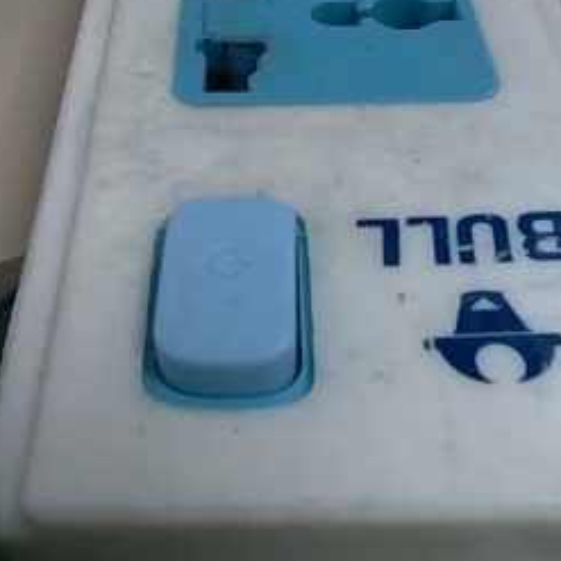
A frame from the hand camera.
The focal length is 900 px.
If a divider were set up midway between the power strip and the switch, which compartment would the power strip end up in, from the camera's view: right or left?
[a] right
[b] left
a
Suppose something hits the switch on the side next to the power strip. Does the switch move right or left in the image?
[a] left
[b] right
a
